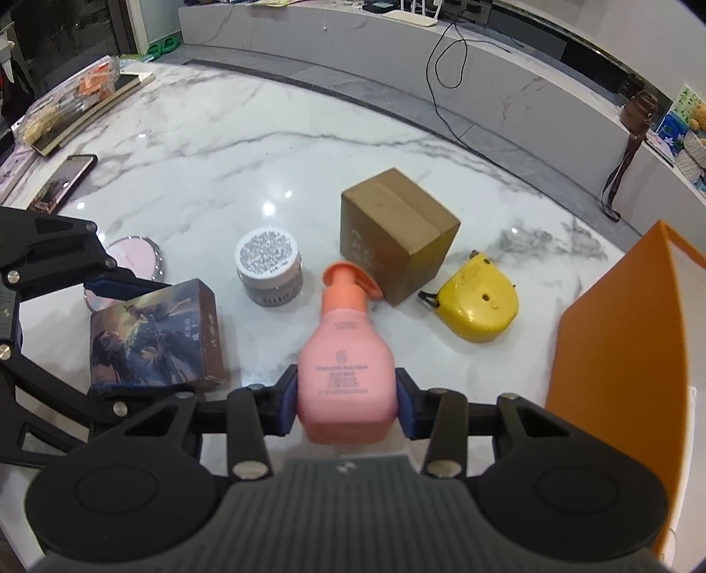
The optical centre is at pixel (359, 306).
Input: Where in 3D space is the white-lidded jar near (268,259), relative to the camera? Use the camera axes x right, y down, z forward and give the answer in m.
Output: [-0.047, -0.021, 0.189]
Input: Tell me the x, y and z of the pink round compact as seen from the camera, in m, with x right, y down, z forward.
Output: [-0.161, -0.032, 0.211]
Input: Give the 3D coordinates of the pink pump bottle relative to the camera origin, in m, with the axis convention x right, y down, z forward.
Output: [-0.001, 0.039, 0.120]
